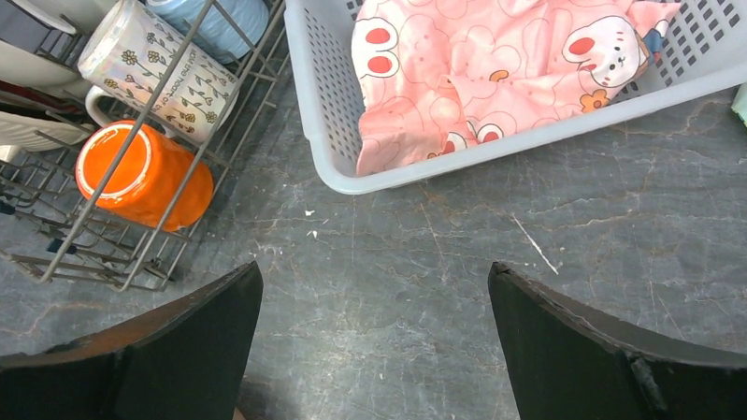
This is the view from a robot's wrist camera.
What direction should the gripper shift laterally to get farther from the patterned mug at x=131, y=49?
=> Right
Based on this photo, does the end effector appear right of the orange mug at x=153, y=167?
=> Yes
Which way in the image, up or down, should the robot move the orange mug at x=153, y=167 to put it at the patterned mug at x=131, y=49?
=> Up
